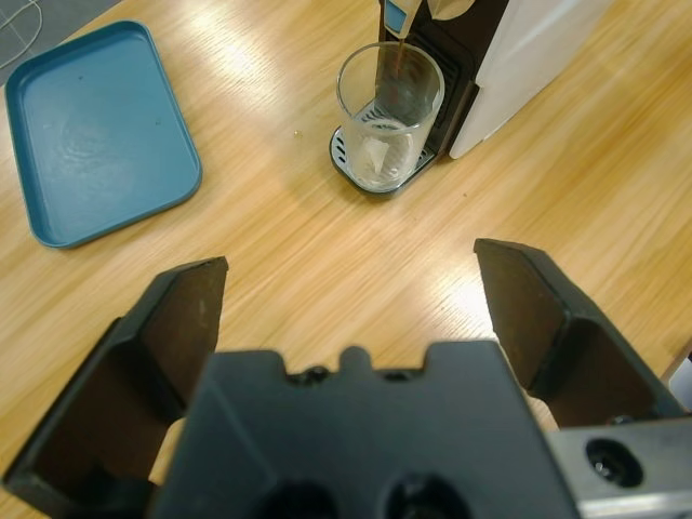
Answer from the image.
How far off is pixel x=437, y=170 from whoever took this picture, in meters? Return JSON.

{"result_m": 0.324}

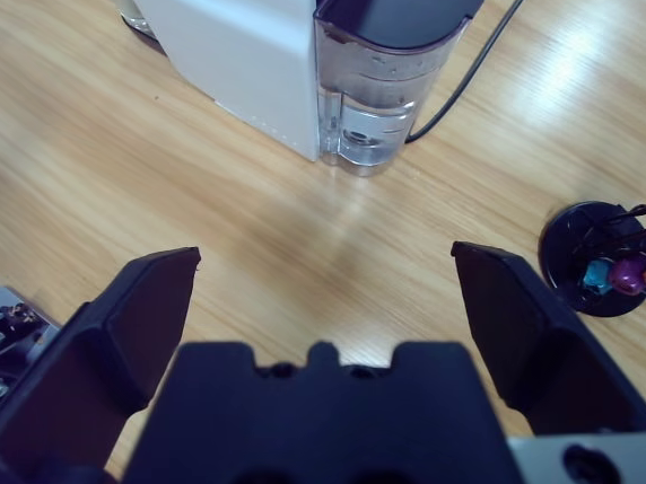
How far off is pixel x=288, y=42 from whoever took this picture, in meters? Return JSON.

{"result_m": 0.208}

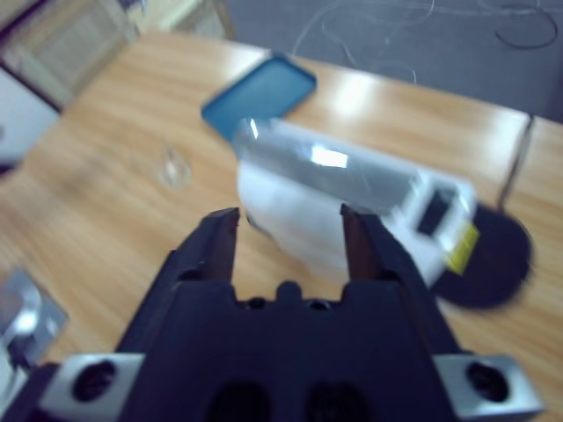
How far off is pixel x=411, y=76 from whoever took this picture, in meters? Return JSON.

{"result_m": 1.461}

